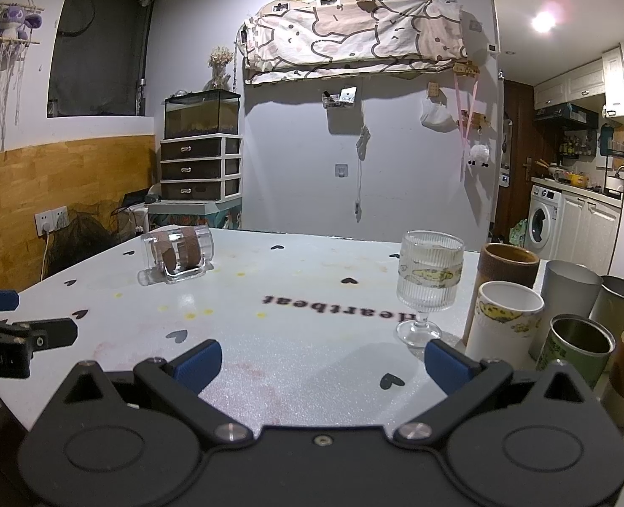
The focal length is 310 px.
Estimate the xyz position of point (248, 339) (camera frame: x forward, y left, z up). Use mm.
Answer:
(356, 76, -101)

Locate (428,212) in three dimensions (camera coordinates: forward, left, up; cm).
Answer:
(124.8, -48.9, 17.6)

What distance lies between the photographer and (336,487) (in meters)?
0.04

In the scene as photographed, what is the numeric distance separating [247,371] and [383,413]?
14.2 cm

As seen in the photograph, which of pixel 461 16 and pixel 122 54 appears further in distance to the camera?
pixel 122 54

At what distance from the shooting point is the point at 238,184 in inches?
55.51

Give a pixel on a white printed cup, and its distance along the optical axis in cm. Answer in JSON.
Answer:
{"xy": [503, 322], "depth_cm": 21.6}

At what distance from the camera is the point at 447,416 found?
5.8 cm

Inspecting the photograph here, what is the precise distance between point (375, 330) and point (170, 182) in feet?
4.03

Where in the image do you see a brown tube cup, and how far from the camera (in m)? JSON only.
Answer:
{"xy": [509, 266], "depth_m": 0.271}

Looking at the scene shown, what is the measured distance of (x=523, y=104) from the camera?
2.52 meters

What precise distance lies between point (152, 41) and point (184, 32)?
0.24m

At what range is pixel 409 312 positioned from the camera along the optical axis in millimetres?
419

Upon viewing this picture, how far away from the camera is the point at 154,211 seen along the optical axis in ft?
4.12

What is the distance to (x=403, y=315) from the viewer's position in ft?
1.35

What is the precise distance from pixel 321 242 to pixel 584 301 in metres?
0.57

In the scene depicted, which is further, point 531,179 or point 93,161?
point 531,179

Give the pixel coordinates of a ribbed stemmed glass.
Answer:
[429, 283]

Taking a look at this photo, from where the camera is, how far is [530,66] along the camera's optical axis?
1.93 meters
